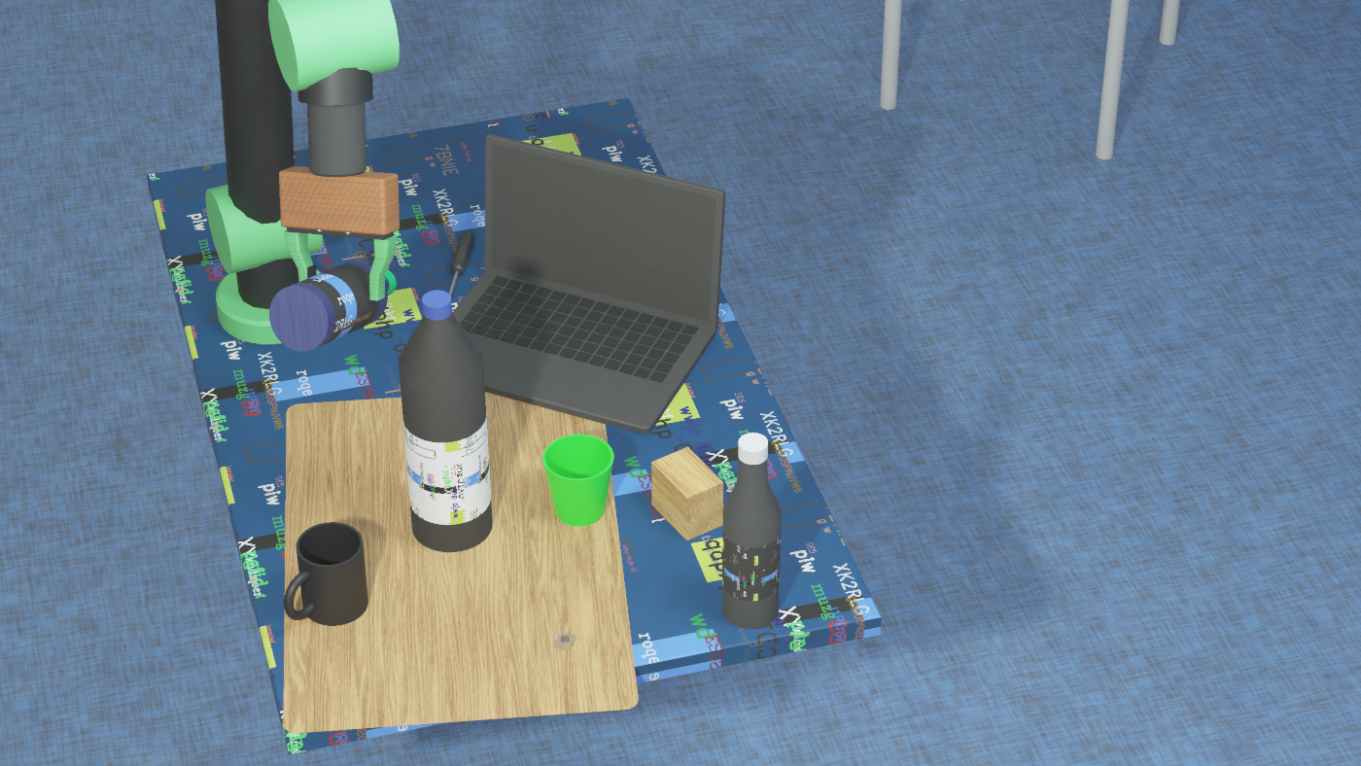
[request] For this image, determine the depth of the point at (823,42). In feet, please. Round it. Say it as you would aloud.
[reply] seventeen feet
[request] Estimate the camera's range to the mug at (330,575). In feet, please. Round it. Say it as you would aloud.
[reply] ten feet
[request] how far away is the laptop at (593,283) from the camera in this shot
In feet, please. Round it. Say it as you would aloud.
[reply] twelve feet
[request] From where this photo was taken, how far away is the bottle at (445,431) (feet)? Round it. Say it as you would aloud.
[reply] ten feet
